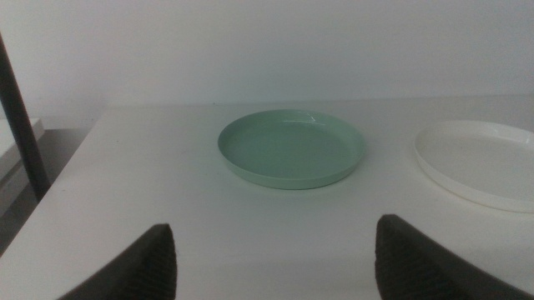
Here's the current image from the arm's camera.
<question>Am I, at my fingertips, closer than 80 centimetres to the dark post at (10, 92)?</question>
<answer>Yep.</answer>
